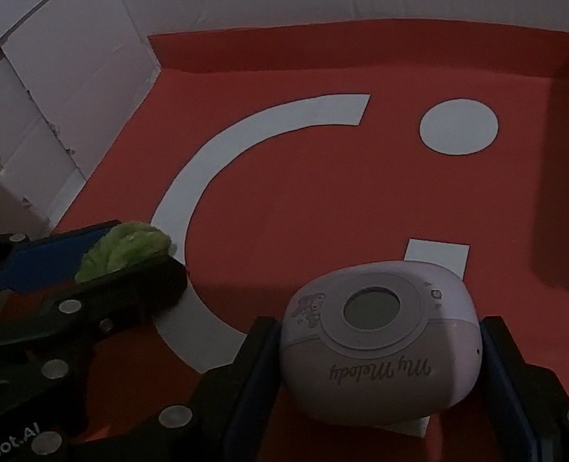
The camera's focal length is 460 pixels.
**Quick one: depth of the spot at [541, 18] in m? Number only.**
0.147

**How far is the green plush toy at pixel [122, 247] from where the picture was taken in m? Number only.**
0.155

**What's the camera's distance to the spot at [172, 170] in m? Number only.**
0.209

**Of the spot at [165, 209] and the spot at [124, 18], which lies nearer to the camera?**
spot at [165, 209]

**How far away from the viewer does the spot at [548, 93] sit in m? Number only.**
0.162

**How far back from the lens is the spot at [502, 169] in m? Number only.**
0.152

